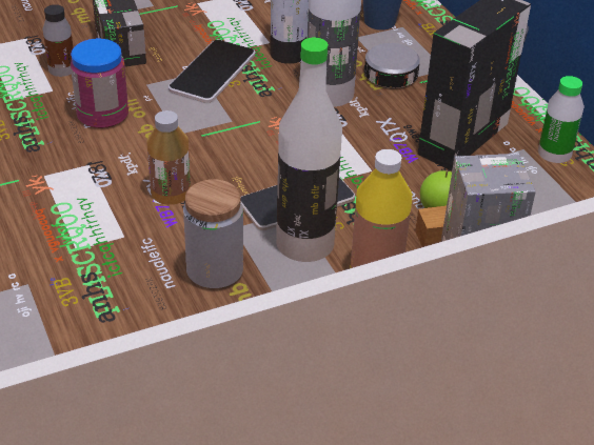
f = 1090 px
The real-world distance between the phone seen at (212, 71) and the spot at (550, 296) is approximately 0.71 m.
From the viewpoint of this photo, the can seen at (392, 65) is 1.69 m away.
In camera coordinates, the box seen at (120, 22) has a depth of 1.69 m.
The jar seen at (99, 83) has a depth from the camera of 1.55 m.
